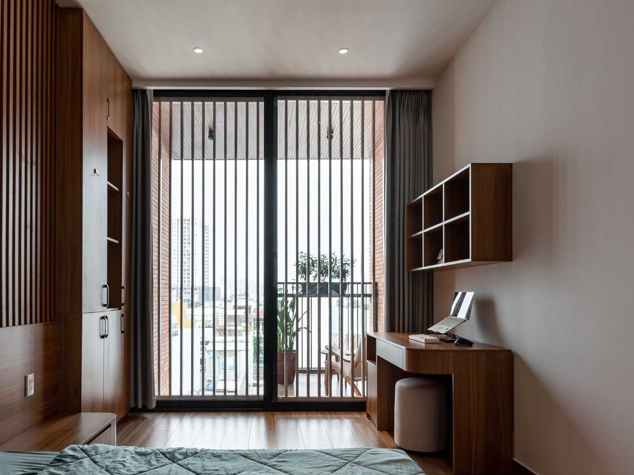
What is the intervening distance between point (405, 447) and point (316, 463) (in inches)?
75.2

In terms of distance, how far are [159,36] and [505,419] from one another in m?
3.55

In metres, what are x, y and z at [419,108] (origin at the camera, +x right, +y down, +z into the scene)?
(0.91, -1.16, 4.73)

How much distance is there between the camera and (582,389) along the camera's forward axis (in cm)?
243

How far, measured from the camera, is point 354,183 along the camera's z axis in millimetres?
4785

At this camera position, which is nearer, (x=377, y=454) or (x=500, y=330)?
(x=377, y=454)

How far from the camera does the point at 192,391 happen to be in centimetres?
439

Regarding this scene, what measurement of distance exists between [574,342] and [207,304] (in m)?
3.04

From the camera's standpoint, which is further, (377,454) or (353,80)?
(353,80)

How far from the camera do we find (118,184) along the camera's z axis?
3.96m

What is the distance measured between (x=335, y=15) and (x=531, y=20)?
3.96ft

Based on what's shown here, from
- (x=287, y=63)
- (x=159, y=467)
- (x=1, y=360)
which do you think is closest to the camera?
(x=159, y=467)

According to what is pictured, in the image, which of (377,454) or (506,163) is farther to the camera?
(506,163)

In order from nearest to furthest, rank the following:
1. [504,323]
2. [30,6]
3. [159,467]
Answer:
[159,467] < [30,6] < [504,323]

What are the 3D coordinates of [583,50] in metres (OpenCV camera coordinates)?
(1.24, -0.87, 2.56)

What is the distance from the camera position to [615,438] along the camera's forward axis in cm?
218

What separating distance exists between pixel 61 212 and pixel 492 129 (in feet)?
9.49

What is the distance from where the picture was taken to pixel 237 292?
4542mm

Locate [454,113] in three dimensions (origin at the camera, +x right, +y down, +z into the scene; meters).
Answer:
(1.09, -0.99, 4.24)

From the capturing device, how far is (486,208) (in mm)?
3142

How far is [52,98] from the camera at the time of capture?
9.68ft

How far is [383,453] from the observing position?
180cm

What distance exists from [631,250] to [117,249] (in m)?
3.42
